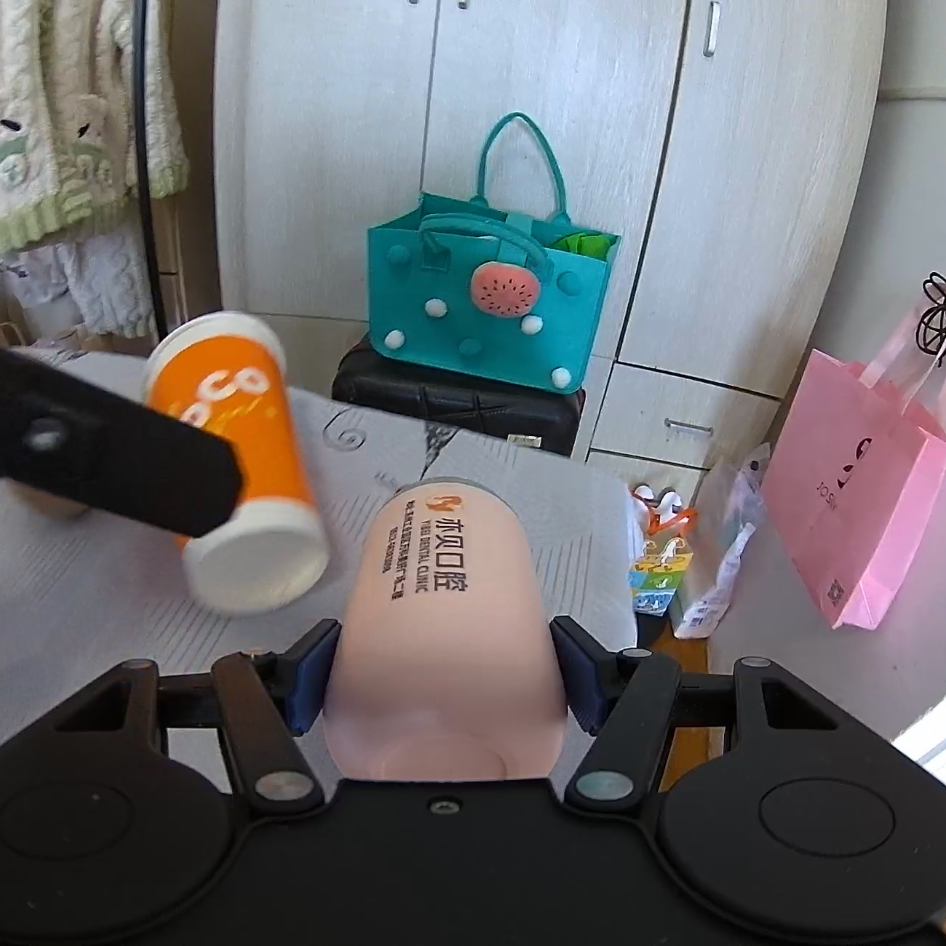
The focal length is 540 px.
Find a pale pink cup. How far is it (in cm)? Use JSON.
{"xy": [445, 678], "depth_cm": 9.9}
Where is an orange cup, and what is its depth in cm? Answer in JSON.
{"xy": [215, 375], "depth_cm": 23.1}
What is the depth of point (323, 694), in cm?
10.8
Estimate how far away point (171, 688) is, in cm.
8.3
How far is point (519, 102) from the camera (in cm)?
61.0
